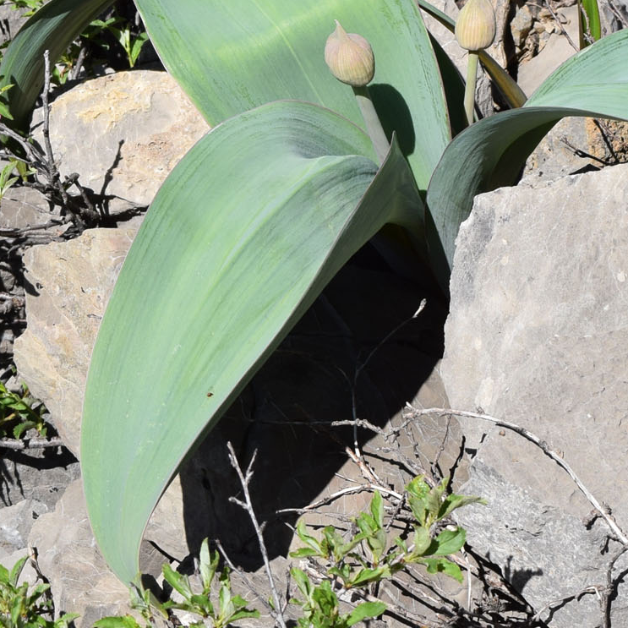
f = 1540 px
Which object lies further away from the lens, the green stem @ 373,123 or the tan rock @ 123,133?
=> The tan rock.
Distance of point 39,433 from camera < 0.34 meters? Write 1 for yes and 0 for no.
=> 0
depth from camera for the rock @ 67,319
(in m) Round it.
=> About 0.73 meters.
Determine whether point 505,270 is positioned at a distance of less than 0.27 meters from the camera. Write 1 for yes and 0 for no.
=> 0
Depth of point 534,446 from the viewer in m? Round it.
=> About 0.62 meters.
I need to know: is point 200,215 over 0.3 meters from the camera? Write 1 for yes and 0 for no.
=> 1
